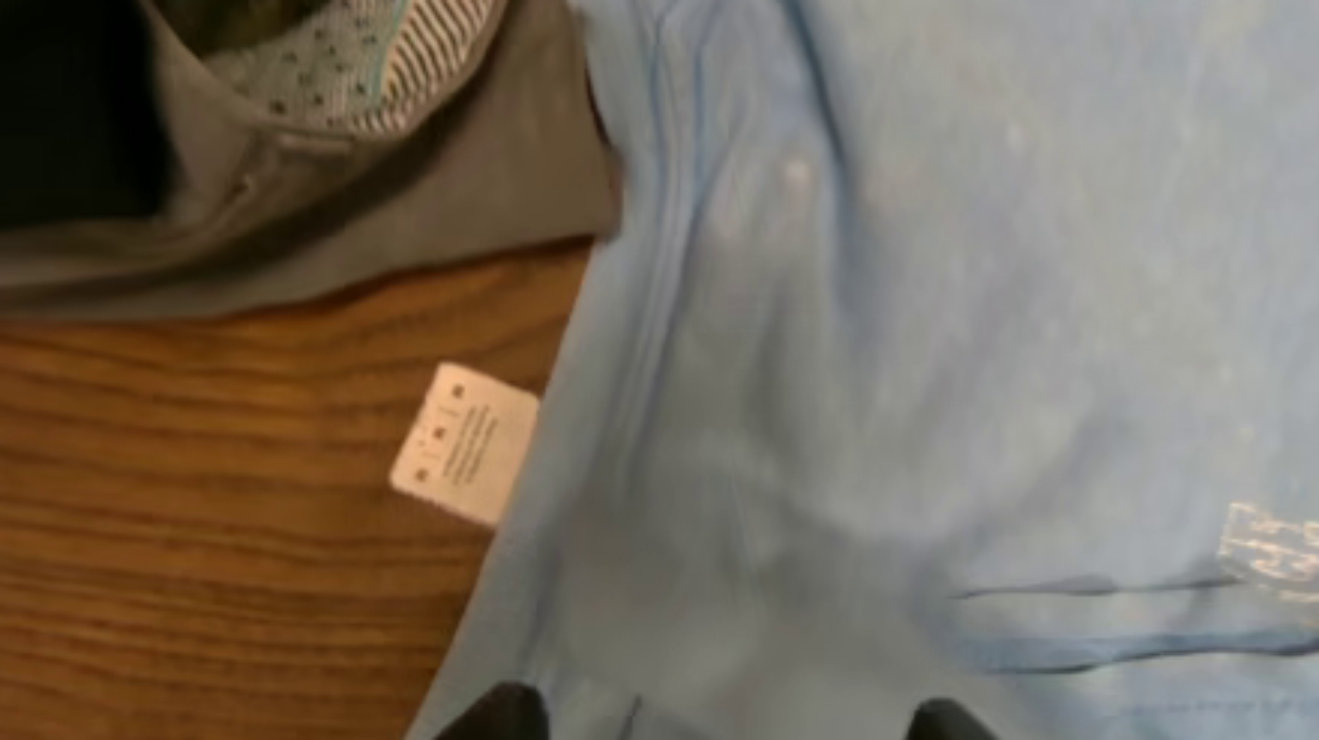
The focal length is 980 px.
Q1. Measure the width of the small white tag from the image. Tell me briefly.
A1. I'd put it at 2.3 cm.

Q2. In the actual world, the small white tag @ x=460, y=465 is how far from the fabric @ x=1110, y=408? Tell me briefly.
A2. Straight line: 12.8 cm.

